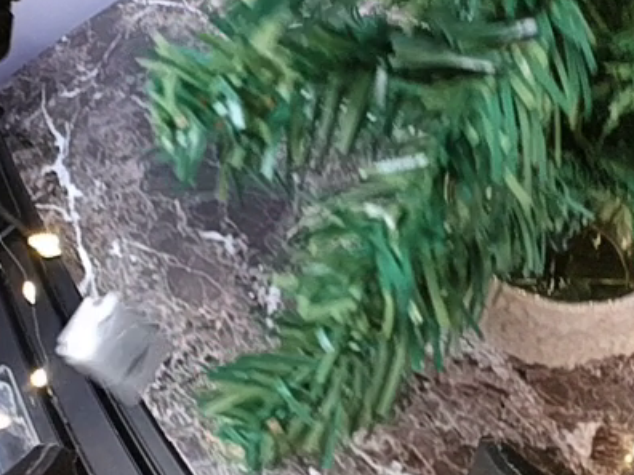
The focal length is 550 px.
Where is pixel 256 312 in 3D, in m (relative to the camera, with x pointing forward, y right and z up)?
(0.261, -0.029, -0.036)

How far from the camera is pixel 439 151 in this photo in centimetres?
10.2

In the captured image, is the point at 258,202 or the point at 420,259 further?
the point at 258,202

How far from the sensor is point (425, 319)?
4.22 inches

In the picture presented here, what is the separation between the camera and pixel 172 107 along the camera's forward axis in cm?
11.4

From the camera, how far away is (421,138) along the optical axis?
0.343 feet

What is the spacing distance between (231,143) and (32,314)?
24.4 cm

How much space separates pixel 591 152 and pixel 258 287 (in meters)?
0.182

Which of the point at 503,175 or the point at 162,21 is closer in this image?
the point at 503,175

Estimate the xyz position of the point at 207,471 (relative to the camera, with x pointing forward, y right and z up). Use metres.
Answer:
(0.218, -0.045, -0.101)

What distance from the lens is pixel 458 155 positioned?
0.338 ft

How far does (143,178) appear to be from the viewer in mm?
339

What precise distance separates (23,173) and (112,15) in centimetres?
22.8

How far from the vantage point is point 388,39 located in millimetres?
108

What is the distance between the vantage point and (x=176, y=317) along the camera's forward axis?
0.269 metres

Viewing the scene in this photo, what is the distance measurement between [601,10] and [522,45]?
23 mm

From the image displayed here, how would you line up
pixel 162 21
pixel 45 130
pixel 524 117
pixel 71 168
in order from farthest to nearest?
pixel 162 21 → pixel 45 130 → pixel 71 168 → pixel 524 117

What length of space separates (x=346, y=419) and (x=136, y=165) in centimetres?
28.1

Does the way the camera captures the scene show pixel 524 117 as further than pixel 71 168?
No

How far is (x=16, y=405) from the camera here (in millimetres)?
253

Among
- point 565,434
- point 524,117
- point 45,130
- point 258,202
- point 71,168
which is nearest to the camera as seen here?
point 524,117

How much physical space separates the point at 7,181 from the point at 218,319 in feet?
0.778

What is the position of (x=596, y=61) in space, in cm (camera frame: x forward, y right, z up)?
(10.0, 5.8, 3.5)
